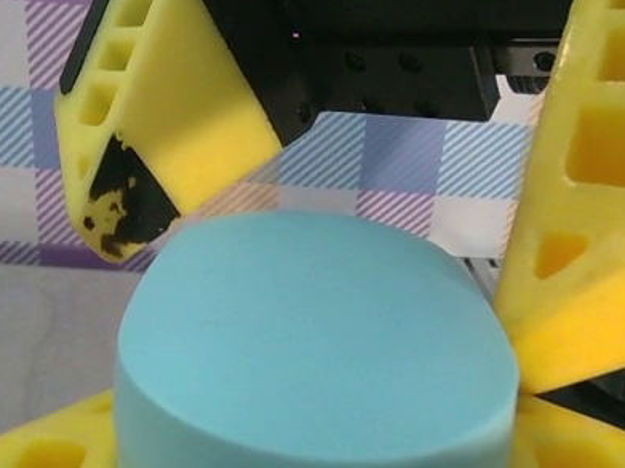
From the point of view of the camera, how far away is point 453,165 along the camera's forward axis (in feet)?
2.27

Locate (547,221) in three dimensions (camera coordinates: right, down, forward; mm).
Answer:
(28, -2, 75)

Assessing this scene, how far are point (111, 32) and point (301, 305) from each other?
9.4 cm

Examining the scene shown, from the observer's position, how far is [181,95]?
13.5 cm

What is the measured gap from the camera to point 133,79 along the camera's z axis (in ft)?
0.41

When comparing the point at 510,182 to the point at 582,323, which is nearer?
the point at 582,323

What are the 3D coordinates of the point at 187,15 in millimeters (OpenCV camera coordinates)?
(-27, -48, 133)

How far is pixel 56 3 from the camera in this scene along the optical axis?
59.7 centimetres

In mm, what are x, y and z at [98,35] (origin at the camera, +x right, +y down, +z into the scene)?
(-48, -44, 136)

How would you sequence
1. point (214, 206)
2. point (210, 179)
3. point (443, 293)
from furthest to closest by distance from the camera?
point (214, 206)
point (210, 179)
point (443, 293)

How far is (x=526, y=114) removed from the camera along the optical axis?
0.67m

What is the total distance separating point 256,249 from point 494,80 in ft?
0.31

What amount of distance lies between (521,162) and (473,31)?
0.59m

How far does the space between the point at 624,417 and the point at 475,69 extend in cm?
33.5

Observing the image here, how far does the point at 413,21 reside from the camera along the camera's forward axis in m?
0.14

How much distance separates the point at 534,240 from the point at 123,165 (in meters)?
0.08

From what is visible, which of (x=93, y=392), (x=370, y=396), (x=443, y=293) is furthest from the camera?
(x=93, y=392)

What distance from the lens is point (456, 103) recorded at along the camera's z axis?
0.503 feet

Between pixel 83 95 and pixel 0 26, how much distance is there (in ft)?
1.86

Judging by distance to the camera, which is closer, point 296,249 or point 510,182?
point 296,249

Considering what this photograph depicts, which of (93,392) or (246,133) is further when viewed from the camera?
(93,392)

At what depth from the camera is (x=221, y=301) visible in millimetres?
68

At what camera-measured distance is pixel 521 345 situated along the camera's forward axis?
0.244 feet
